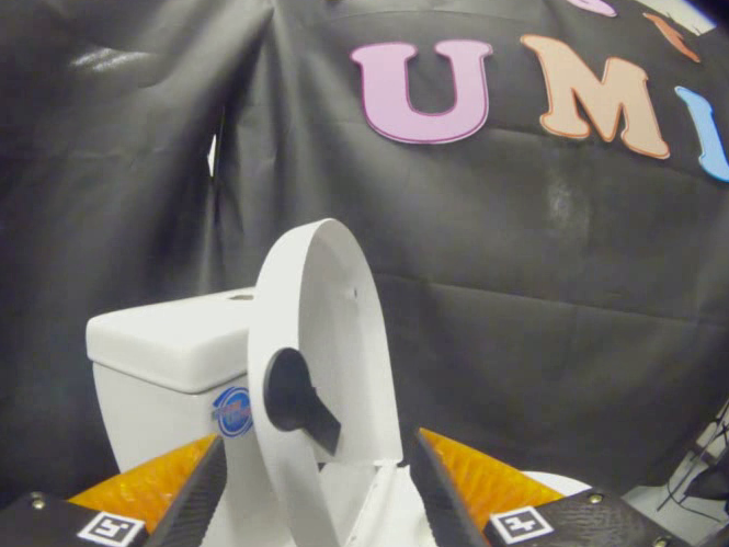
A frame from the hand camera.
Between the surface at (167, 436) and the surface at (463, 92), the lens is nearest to the surface at (167, 436).
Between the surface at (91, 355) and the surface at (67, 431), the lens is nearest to the surface at (91, 355).
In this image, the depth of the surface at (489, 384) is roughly 70 centimeters.
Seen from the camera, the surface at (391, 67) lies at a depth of 73 centimeters.
